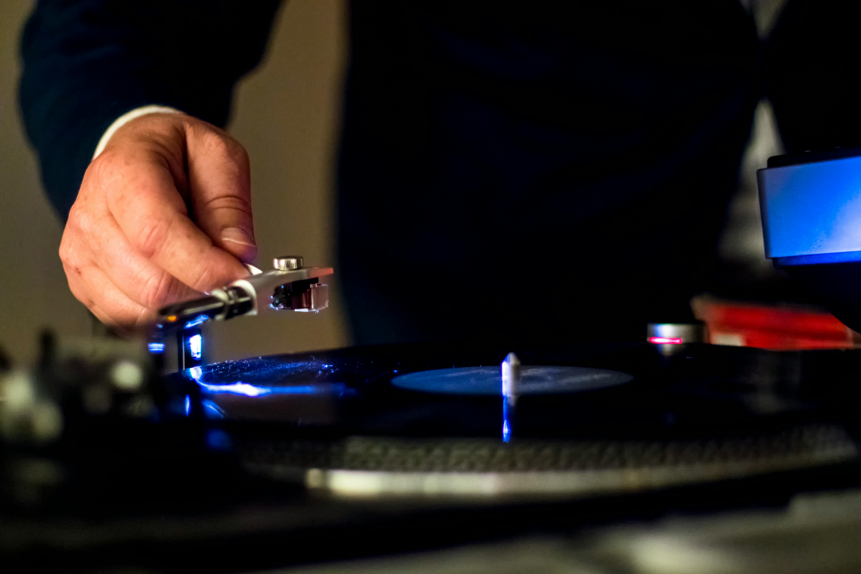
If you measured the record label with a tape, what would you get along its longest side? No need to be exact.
10 cm
